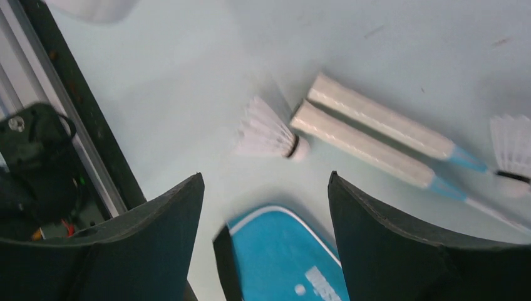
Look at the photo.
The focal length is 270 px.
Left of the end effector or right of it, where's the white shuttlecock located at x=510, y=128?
Right

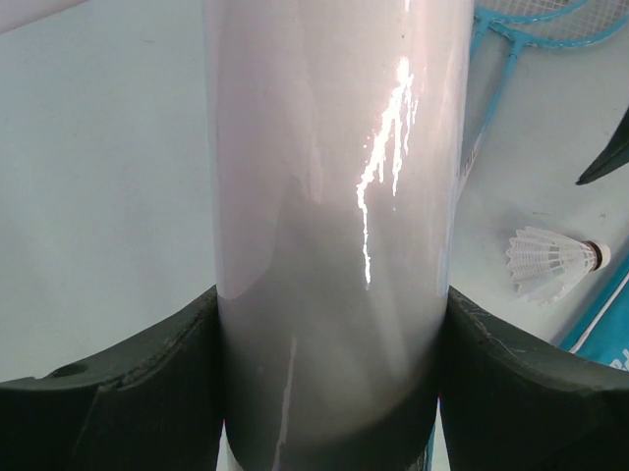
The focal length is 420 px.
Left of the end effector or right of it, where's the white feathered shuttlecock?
Right

